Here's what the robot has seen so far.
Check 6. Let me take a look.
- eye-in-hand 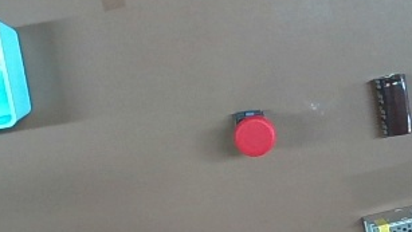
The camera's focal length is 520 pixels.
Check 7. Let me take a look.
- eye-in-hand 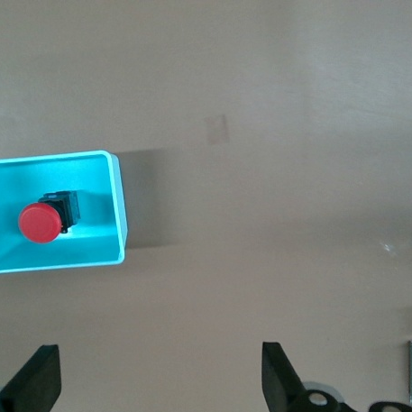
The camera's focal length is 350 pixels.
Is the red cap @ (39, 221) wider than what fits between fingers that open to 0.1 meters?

No.

